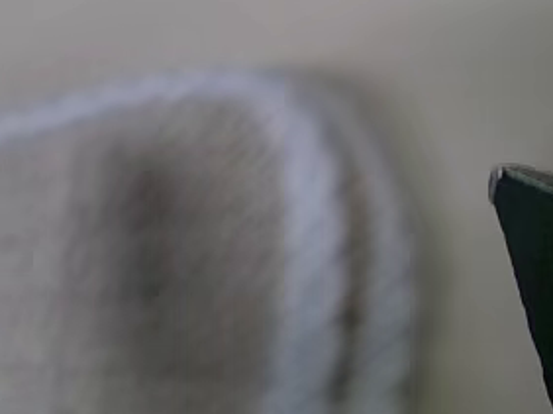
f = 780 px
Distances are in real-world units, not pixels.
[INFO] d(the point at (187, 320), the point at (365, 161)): 4 cm.
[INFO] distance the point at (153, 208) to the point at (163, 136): 2 cm.
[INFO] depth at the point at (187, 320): 14 cm.
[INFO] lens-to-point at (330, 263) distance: 14 cm.
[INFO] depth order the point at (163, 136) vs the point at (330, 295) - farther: The point at (163, 136).
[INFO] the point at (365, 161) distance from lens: 15 cm.
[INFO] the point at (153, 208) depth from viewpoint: 16 cm.
